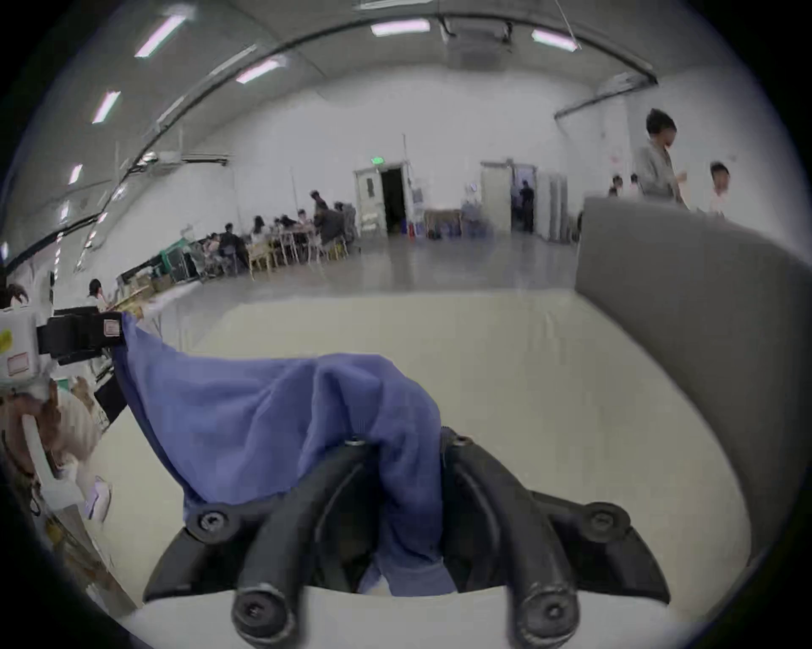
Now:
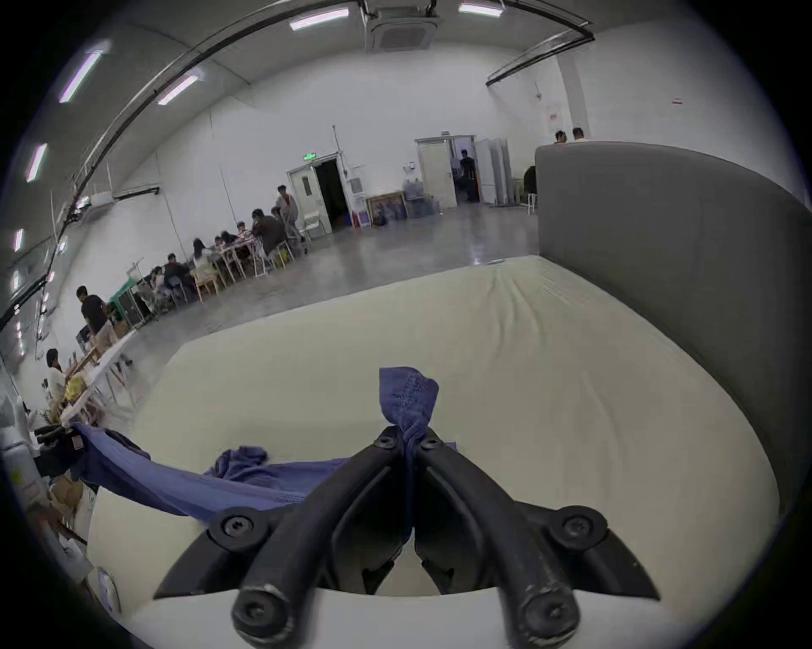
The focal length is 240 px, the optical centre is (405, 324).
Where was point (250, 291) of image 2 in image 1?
[300, 276]
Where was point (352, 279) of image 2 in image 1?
[400, 283]
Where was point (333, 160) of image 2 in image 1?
[398, 168]
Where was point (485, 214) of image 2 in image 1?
[536, 246]
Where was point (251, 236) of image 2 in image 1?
[310, 225]
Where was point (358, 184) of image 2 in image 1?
[419, 195]
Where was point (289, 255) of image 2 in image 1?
[343, 250]
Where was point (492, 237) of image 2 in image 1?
[538, 269]
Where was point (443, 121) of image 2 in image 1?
[508, 148]
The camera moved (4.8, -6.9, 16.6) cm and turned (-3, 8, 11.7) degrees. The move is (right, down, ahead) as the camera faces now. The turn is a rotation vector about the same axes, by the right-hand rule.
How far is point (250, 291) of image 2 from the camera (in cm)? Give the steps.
Same point in image 1: (300, 276)
Lens distortion: too large to triangulate
Depth ≈ 339.6 cm
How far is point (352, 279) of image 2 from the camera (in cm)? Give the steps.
Same point in image 1: (400, 283)
Lens distortion: small
With the camera's turn undone = (400, 283) rotated by (3, -8, -11.7) degrees = (356, 275)
Disparity in x = 356 − 352 = 4 px, too small to triangulate
Depth ≈ 274.3 cm
